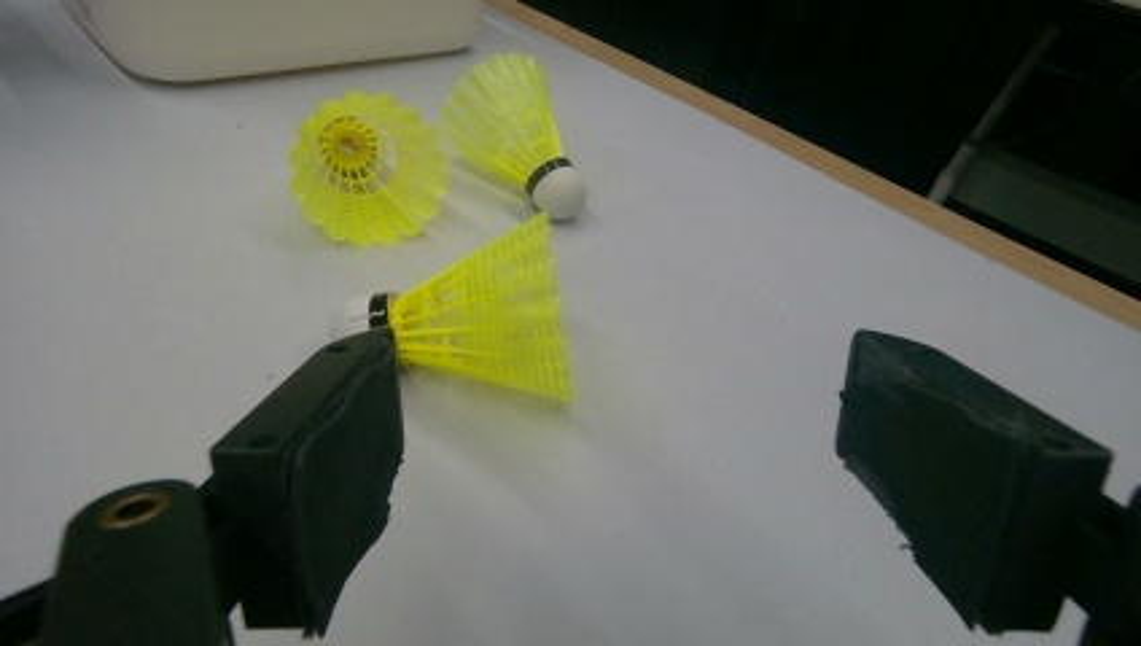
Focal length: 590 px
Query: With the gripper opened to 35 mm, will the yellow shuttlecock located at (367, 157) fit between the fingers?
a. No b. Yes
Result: a
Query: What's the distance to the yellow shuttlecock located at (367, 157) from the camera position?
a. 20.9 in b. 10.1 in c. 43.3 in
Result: b
